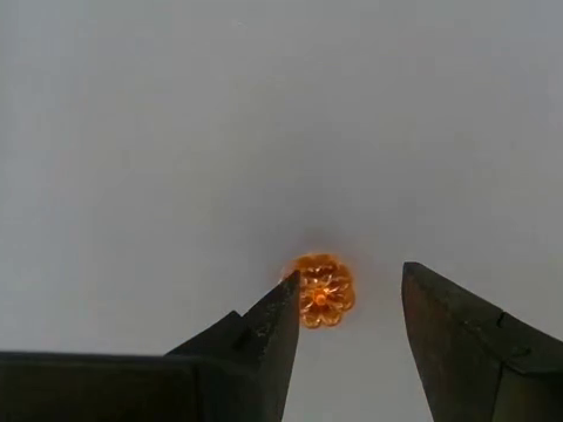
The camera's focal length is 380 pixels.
(1) Depth to the surface at (26, 392), please. [centimeters] Reply in plain English.
Solution: Looks like 4 centimetres.
(2) Out of the surface at (404, 292) and the surface at (466, 265), which one is the farther away? Reply in plain English.
Solution: The surface at (466, 265), by depth.
(3) For this image, is the camera closer to the surface at (149, 367) or not, when compared with the surface at (181, 74)? Reply YES or NO.
Solution: YES
